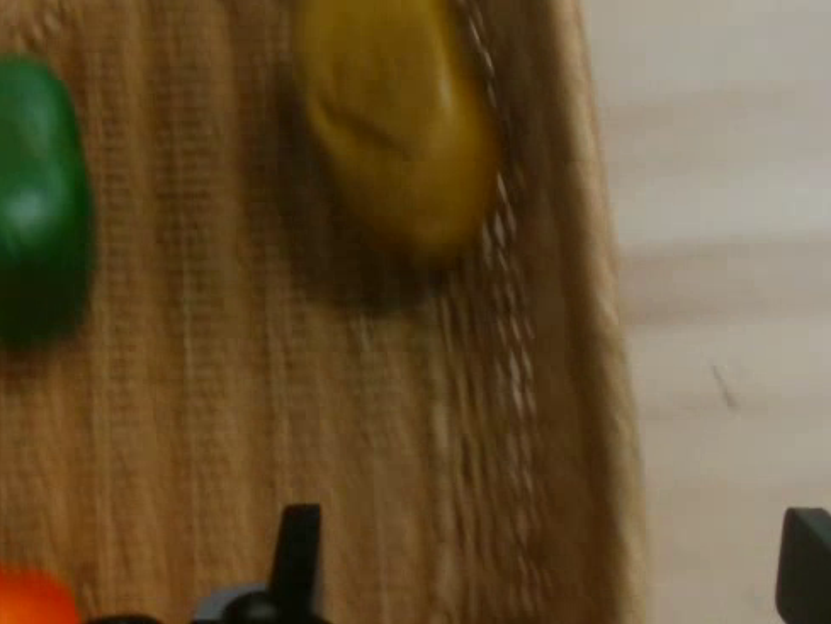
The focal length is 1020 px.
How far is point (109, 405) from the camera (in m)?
0.337
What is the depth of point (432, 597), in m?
0.316
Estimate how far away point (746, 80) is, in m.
0.336
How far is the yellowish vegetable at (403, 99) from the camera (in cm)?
28.0
